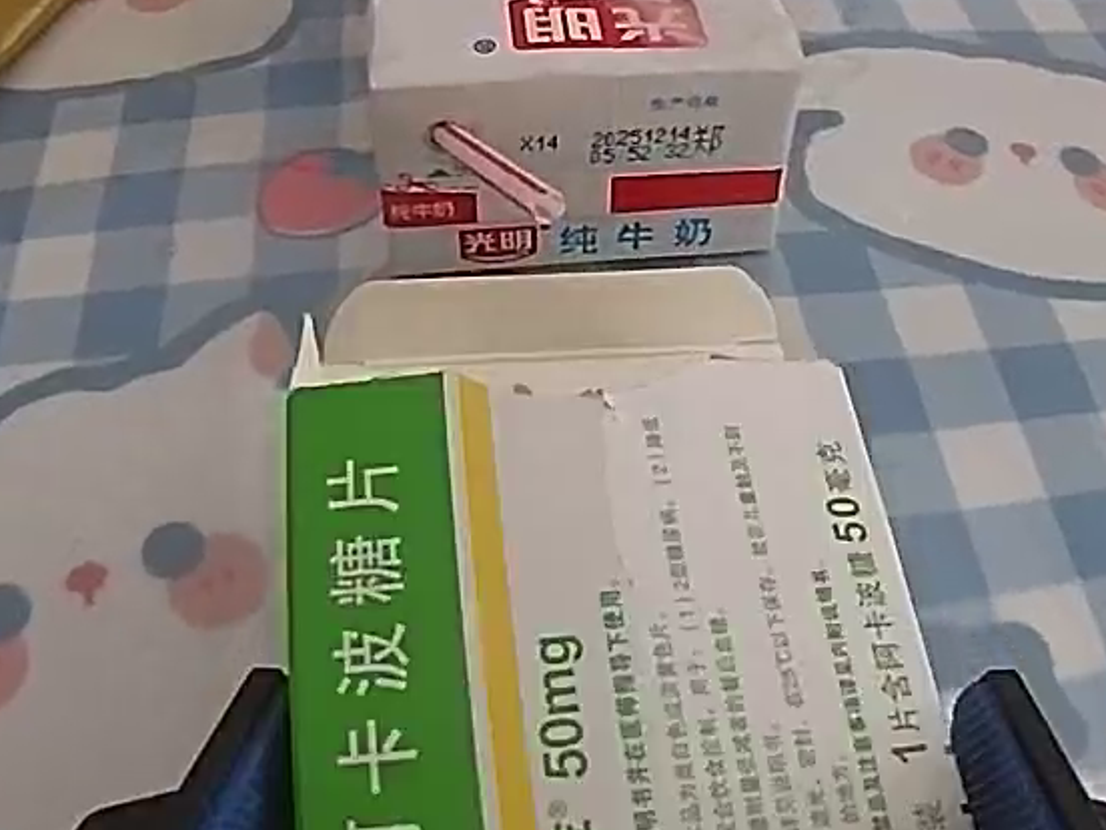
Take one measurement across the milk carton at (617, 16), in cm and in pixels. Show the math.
Real span ≈ 6.2 cm
Endpoints: (374, 22), (782, 12)
Apparent span = √((782 − 374)² + (22 − 12)²) = 408 px
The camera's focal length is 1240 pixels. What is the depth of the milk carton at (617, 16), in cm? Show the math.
Depth = focal length × real span / apparent span = 1240 × 6.2 / 408 = 18.8 cm
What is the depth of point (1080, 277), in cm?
21.2
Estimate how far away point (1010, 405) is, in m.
0.192
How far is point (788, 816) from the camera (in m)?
0.105
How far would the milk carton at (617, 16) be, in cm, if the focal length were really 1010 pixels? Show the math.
Depth = focal length × real span / apparent span = 1010 × 6.2 / 408 = 15.3 cm
